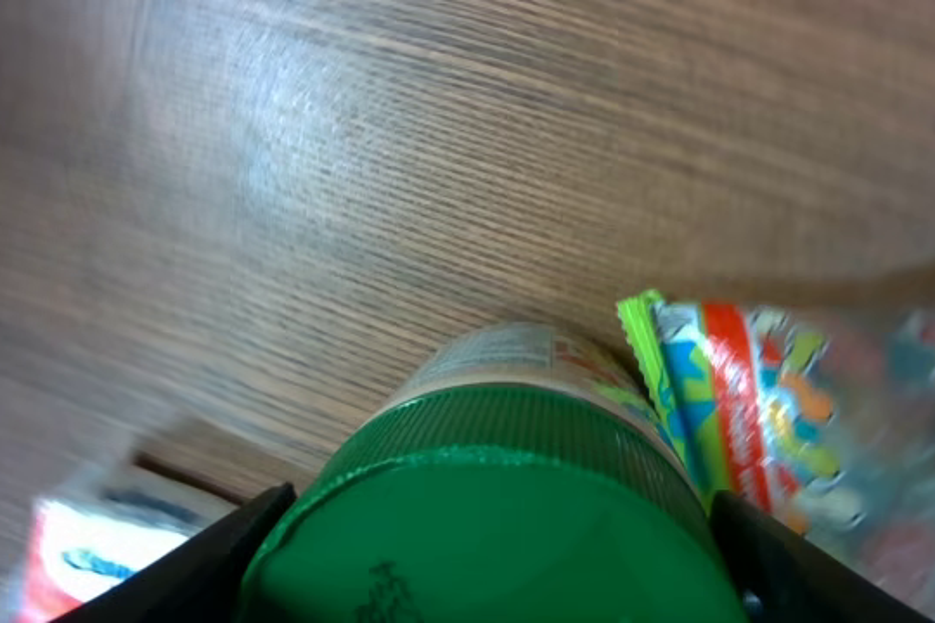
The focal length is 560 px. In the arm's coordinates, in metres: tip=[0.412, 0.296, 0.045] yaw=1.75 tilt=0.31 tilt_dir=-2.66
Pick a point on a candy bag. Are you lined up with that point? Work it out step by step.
Candy bag: at (871, 417)
Spot straight below the gripper: (522, 414)
Gap right in the image: about 0.071 m
Gap up in the image: about 0.012 m
Image right, in the arm's axes = (cos(yaw), sin(yaw)) = (cos(1.75), sin(1.75)) = (-0.178, 0.984)
Image up, in the arm's axes = (-sin(yaw), cos(yaw)) = (-0.984, -0.178)
Move = gap right * image right + gap up * image up = 0.071 * (-0.178, 0.984) + 0.012 * (-0.984, -0.178) = (-0.024, 0.068) m
Target = tip + move = (0.412, 0.296) + (-0.024, 0.068) = (0.388, 0.364) m
Length of the move = sqrt((-0.024)^2 + 0.068^2) = 0.072 m
Lined up (within 0.02 m)? 0.072 >= 0.02, so no
